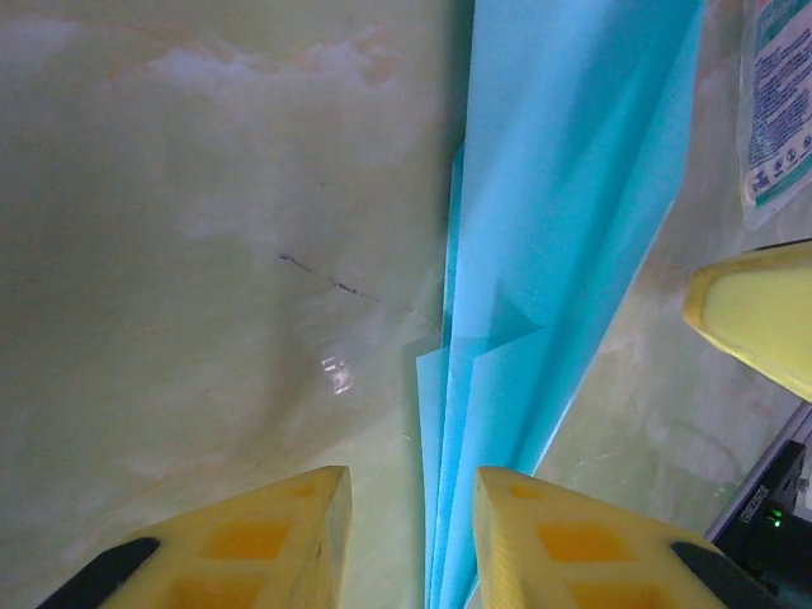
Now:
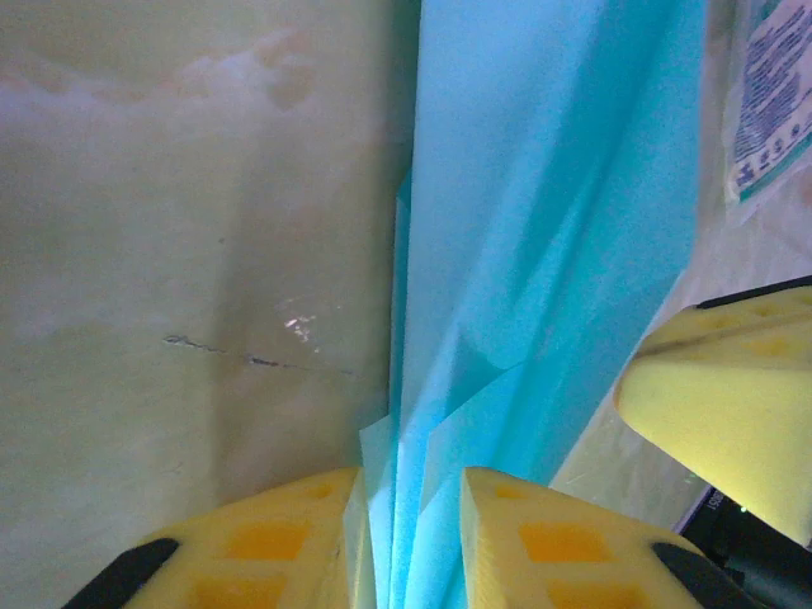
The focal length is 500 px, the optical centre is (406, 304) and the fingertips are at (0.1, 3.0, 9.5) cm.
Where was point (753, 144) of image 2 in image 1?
[766, 152]
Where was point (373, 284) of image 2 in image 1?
[432, 235]
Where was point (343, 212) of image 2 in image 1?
[410, 173]
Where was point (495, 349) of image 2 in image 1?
[530, 305]
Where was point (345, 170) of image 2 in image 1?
[413, 139]
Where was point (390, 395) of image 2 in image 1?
[442, 331]
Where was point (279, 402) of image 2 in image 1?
[356, 325]
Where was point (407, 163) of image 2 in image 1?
[461, 134]
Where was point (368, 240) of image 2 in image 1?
[429, 198]
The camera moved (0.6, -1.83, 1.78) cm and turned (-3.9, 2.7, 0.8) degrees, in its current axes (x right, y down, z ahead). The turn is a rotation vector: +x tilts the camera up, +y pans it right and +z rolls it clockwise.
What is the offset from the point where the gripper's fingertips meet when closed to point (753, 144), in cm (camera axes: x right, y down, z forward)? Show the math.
Same point in image 1: (766, 152)
Lens distortion: small
Without the rotation = (766, 152) rotated by (3.9, -2.7, -0.8) degrees = (737, 115)
Shift in y = 115 - 144 = -29 px
Pixels from centre = 115 - 304 = -189 px
Depth = (focal length * move down - pixels from centre * move ahead) / shift = (500 * (-1.83) - (-189) * 1.78) / (-29) = (-915 - (-336.42)) / (-29) = -578.58 / (-29) = 20.0 cm
Right of the camera ~ 14.1 cm
Down from the camera ~ -6.5 cm
From the fingertips = (right, down, depth) - fingertips = (14.1, -6.5, 20.0) - (0.1, 3.0, 9.5) = (14.0, -9.5, 10.5) cm
Between the fingers? no
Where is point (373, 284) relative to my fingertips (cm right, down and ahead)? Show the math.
Same point in image 1: (432, 235)
Lens distortion: small
Without the rotation = (432, 235) rotated by (3.9, -2.7, -0.8) degrees = (407, 200)
Shift in y = 200 - 284 = -84 px
Pixels from centre = 200 - 304 = -104 px
Depth = (focal length * move down - pixels from centre * move ahead) / shift = (500 * (-1.83) - (-104) * 1.78) / (-84) = (-915 - (-185.12)) / (-84) = -729.88 / (-84) = 8.7 cm
Right of the camera = (x - centre x) * depth / focal length = (373 - 406) * 8.7 / 500 = -0.6 cm
Down from the camera = (y - centre y) * depth / focal length = (284 - 304) * 8.7 / 500 = -0.3 cm
From the fingertips = (right, down, depth) - fingertips = (-0.6, -0.3, 8.7) - (0.1, 3.0, 9.5) = (-0.7, -3.3, -0.8) cm
Between the fingers? no
